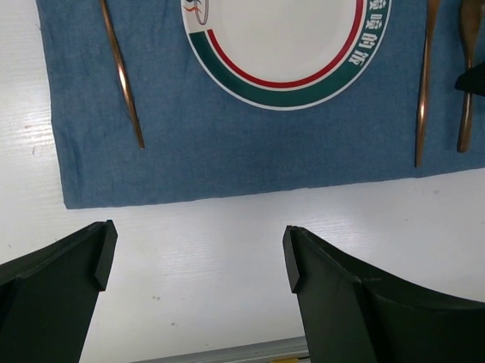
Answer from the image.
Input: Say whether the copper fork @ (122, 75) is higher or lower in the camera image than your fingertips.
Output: higher
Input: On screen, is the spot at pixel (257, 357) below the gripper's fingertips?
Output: yes
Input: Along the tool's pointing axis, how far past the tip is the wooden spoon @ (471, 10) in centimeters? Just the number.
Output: 27.8
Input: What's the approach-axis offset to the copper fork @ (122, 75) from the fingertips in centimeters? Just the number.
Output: 22.0
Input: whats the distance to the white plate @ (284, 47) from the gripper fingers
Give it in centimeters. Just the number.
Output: 26.1
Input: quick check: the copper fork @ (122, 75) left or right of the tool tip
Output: left
